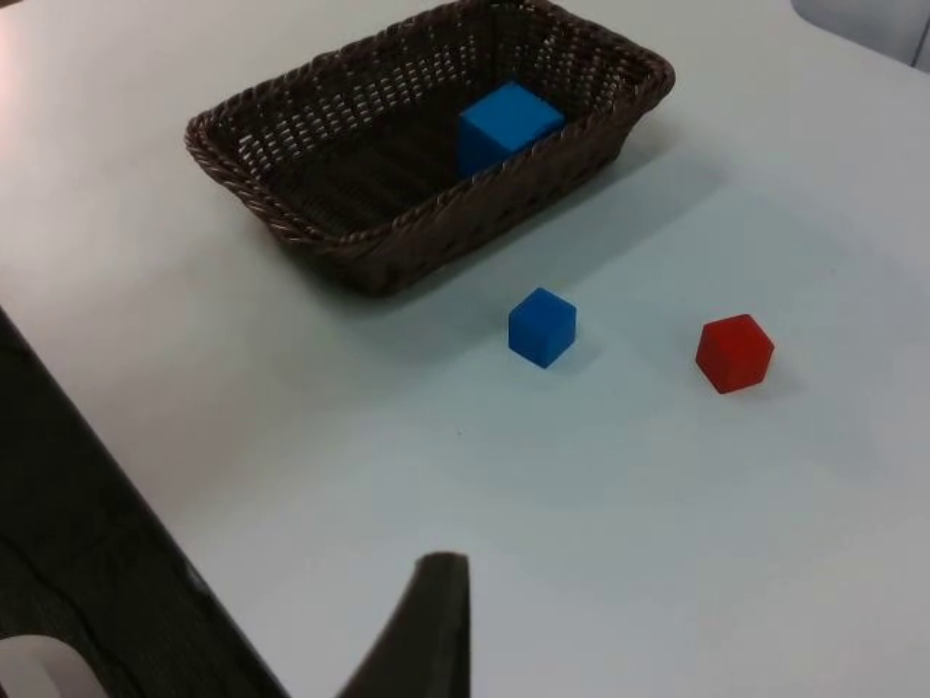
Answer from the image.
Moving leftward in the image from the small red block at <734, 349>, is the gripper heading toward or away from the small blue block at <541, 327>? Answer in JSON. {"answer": "toward"}
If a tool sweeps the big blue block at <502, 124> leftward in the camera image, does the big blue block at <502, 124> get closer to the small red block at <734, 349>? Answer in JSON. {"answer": "no"}
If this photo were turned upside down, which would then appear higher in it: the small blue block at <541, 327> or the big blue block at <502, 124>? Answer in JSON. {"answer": "the small blue block"}
